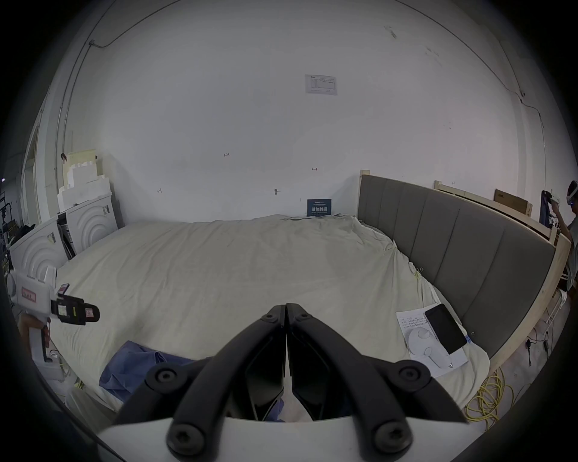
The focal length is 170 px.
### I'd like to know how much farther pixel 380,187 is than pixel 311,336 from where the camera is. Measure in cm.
73.8 cm

